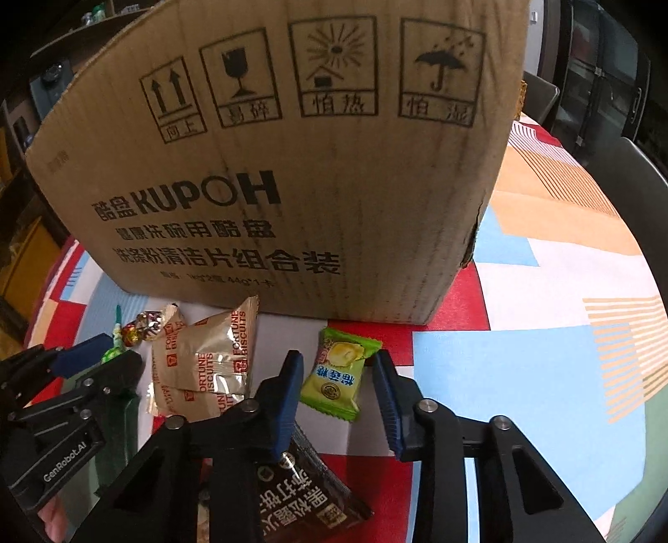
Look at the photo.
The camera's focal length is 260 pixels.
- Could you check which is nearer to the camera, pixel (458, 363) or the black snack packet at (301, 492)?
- The black snack packet at (301, 492)
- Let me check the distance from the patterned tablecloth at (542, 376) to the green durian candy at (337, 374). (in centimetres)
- 12.4 cm
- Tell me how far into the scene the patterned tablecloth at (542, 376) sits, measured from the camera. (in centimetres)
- 11.2 cm
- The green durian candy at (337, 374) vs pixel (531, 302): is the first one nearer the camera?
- Yes
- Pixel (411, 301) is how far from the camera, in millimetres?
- 111 mm
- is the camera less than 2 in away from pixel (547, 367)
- No
